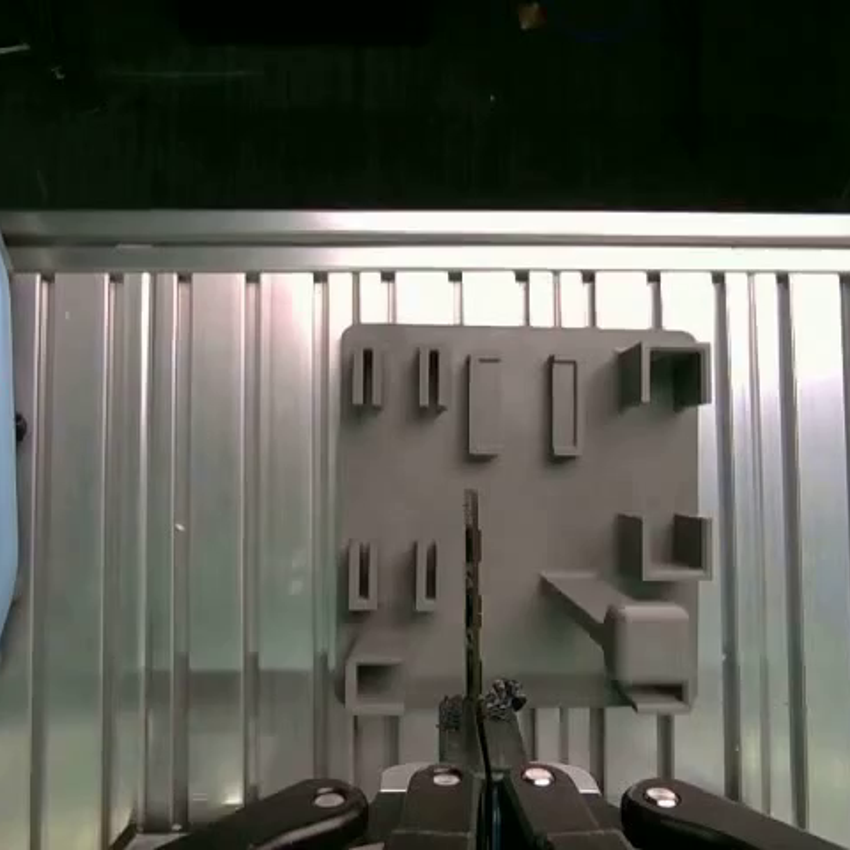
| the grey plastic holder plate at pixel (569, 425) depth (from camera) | 0.396 m |
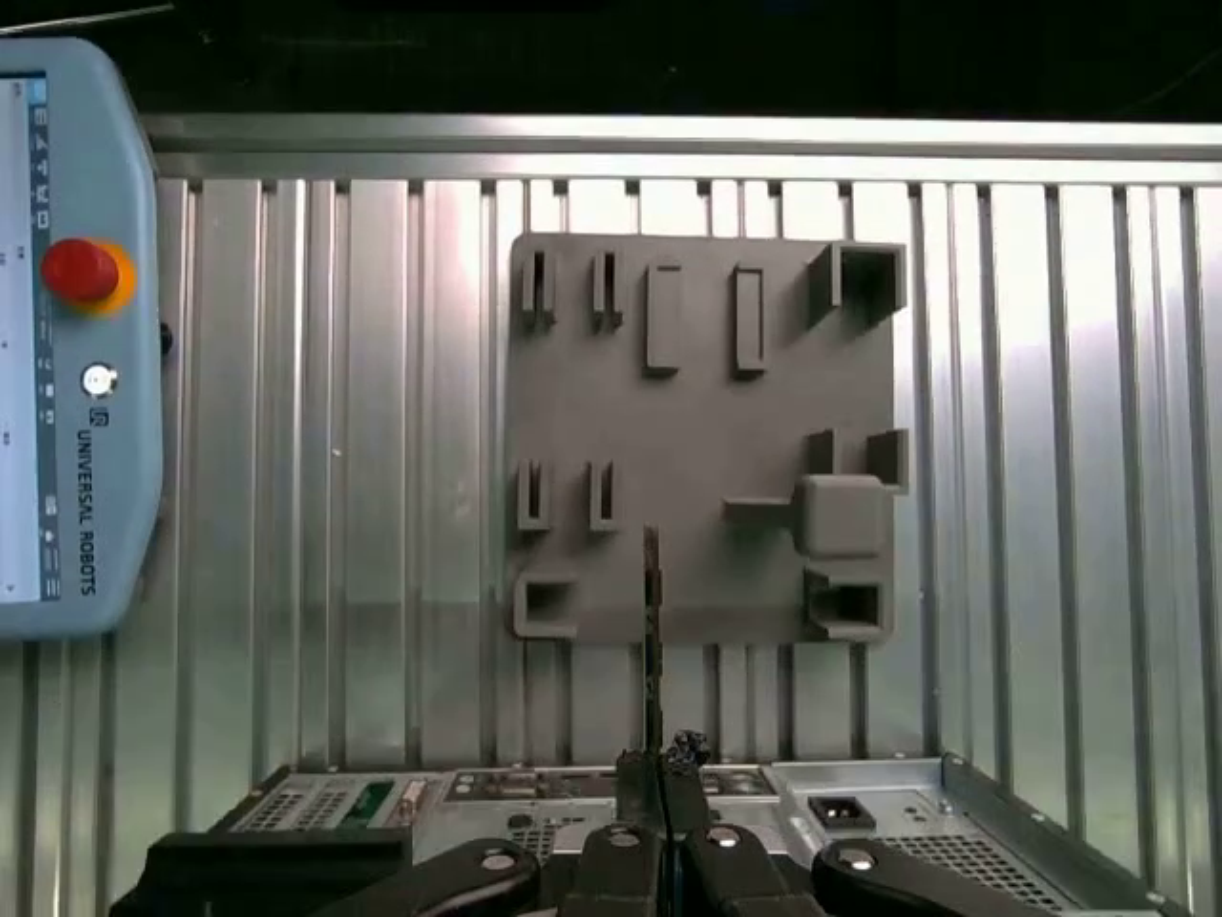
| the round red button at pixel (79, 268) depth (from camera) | 0.346 m |
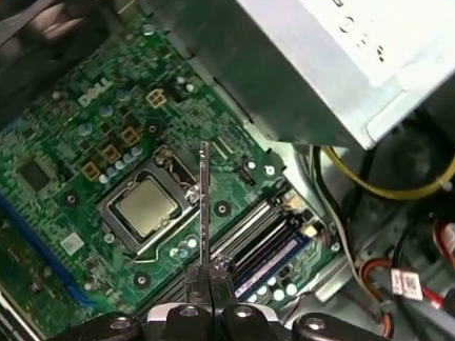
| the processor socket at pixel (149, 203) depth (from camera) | 0.288 m |
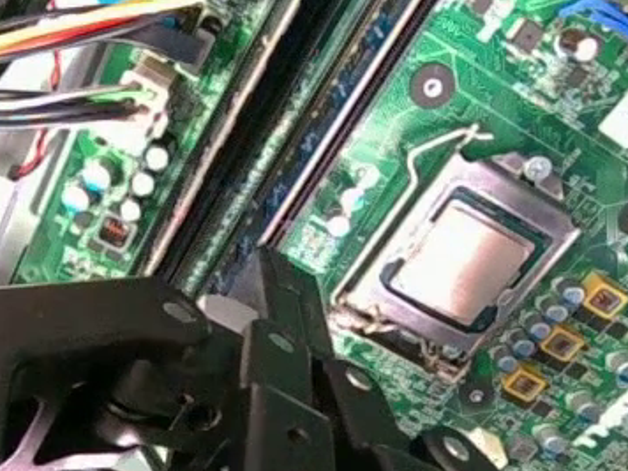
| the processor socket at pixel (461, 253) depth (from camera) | 0.206 m |
